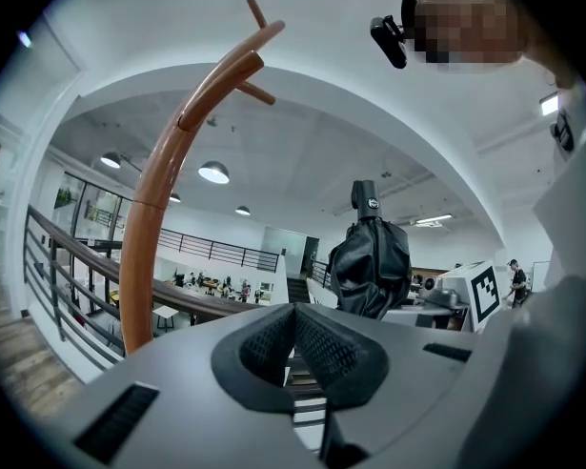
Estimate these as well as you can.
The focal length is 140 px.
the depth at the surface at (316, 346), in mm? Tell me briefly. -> 77 mm.
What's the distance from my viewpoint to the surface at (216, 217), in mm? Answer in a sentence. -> The surface at (216, 217) sits about 5534 mm away.
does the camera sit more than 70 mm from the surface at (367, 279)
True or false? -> True.
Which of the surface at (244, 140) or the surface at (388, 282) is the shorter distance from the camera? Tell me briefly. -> The surface at (388, 282), by the look of it.
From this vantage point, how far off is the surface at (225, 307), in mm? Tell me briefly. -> 448 mm from the camera.
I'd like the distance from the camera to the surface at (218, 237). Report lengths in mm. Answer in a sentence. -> It's about 5592 mm away.
